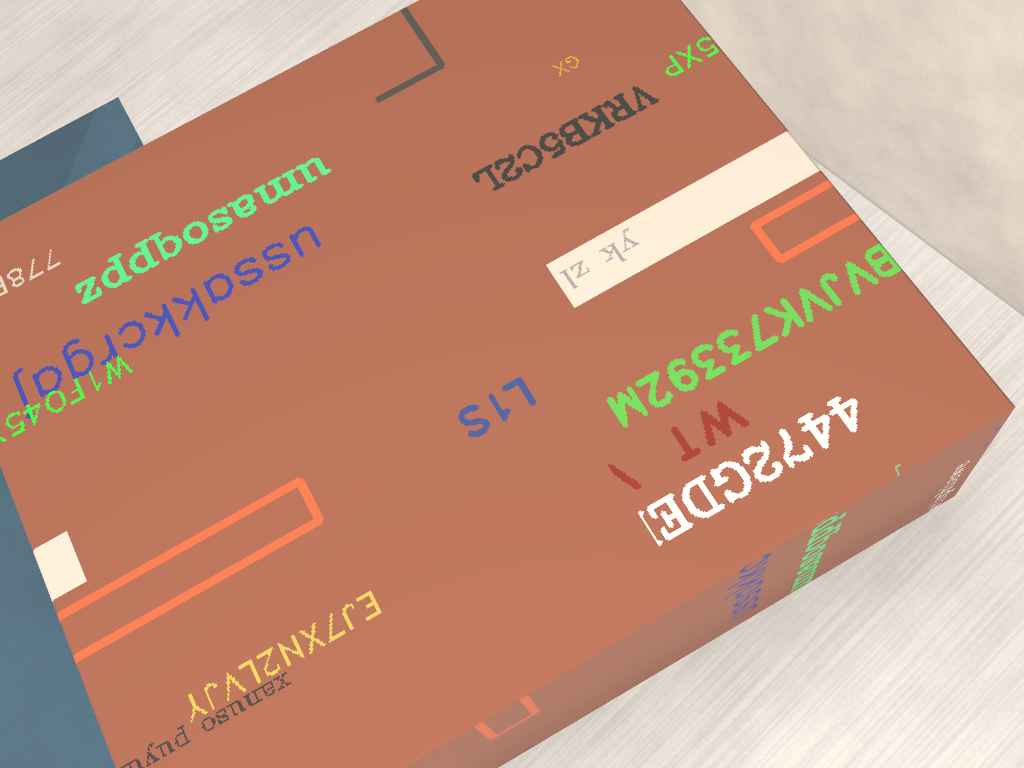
Of the spot at pixel (120,654) and the spot at pixel (78,223), which sits deeper in the scene?
A. the spot at pixel (120,654)
B. the spot at pixel (78,223)
Answer: B. the spot at pixel (78,223)
Looking at this photo, what's the depth of the spot at pixel (862,519)?
A. 43 cm
B. 27 cm
Answer: B. 27 cm
Give an estimate of the distance between the spot at pixel (486,760) and the spot at pixel (467,33).
A. 18 cm
B. 9 cm
Answer: A. 18 cm
How far is the spot at pixel (467,33) from me, looking through this camera?
A. 15 cm
B. 31 cm
Answer: B. 31 cm
What distance separates the spot at pixel (325,263) from the camera?
A. 137 cm
B. 28 cm
C. 301 cm
D. 63 cm
Answer: B. 28 cm
For this image, determine the depth of the spot at pixel (486,760).
A. 55 cm
B. 28 cm
C. 107 cm
D. 209 cm
Answer: B. 28 cm
